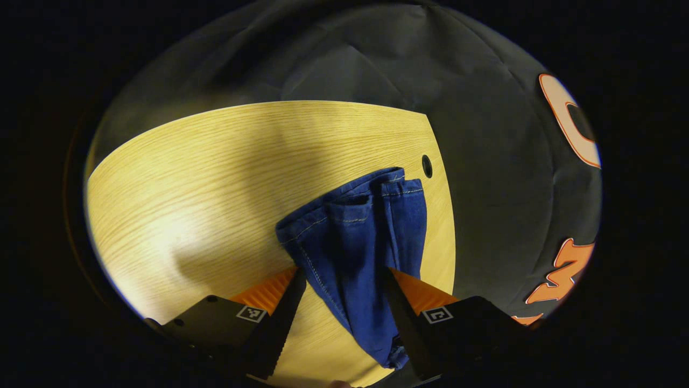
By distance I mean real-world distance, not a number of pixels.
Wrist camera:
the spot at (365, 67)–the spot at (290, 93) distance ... 24.6 centimetres
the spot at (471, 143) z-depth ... 31.0 centimetres
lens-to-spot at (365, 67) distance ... 30.0 centimetres
